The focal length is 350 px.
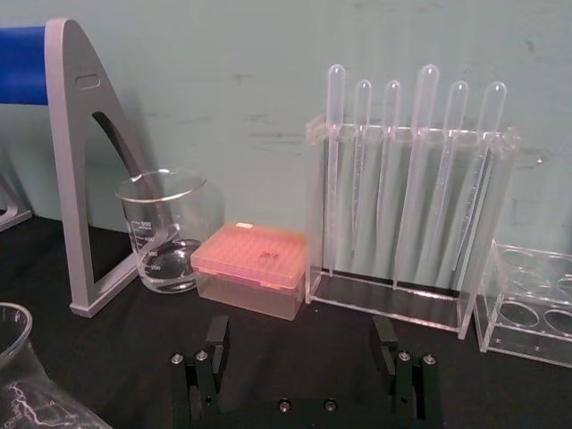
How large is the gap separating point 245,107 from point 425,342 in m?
0.291

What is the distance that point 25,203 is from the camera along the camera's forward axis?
1.872 feet

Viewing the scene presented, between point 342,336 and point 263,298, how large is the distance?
0.277ft

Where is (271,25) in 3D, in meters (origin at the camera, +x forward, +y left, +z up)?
(0.326, 0.012, 0.177)

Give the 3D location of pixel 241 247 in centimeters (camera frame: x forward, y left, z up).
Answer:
(37.7, 4.5, -3.5)

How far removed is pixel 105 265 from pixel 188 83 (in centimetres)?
25.0

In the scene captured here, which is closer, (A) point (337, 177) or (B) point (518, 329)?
(B) point (518, 329)

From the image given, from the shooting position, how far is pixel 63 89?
304mm

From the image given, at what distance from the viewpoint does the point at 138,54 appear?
38.7cm

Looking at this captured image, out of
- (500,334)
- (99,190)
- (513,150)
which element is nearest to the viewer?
(513,150)

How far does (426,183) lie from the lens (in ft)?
1.116

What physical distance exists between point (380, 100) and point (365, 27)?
0.207 feet

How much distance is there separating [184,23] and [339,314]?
33.3 centimetres

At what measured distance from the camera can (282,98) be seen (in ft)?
1.160

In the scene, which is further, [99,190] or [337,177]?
[99,190]

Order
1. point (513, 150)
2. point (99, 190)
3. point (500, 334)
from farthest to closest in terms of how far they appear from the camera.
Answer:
1. point (99, 190)
2. point (500, 334)
3. point (513, 150)

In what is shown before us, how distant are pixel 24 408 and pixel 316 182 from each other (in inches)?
11.48

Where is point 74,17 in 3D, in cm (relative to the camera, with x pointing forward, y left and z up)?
(39.3, 23.6, 22.3)

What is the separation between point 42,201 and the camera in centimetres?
55.8

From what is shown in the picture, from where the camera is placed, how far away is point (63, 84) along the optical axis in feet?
0.993

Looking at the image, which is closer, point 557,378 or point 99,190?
point 557,378

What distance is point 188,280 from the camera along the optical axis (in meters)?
0.388

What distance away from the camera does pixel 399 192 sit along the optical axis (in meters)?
0.353
